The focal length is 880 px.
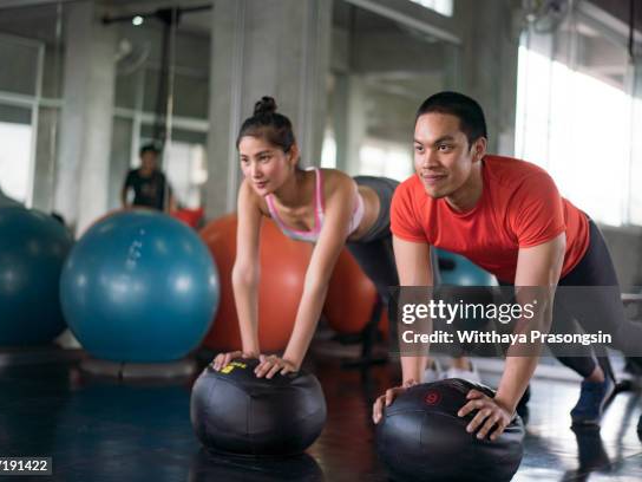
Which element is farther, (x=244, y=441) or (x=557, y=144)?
(x=557, y=144)

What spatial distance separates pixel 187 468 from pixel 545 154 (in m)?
3.26

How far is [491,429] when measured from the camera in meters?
2.26

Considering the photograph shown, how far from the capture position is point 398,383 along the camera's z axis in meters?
4.68

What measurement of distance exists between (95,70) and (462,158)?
5.58m

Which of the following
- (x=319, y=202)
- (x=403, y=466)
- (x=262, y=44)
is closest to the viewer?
(x=403, y=466)

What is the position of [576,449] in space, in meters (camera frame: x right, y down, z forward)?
(0.89, 0.73, 3.07)

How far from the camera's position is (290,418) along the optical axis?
2678 mm

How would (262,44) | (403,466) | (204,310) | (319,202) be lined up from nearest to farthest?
1. (403,466)
2. (319,202)
3. (204,310)
4. (262,44)

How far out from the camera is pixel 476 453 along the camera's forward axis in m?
2.23

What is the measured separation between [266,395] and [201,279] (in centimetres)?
191

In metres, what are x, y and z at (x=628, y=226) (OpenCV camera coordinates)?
(1.72, -0.08, 4.92)

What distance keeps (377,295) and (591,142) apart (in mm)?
1573

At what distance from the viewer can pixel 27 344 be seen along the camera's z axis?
199 inches

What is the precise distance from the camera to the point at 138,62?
7211 millimetres

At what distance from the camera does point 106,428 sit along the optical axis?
311 centimetres

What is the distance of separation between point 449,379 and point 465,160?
1.98 ft

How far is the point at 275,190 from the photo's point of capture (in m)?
3.04

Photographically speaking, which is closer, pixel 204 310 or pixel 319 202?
pixel 319 202

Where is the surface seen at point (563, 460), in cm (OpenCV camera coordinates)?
(79, 71, 288)

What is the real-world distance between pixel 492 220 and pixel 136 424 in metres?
1.55

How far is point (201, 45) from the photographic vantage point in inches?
264

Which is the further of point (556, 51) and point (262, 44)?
point (262, 44)
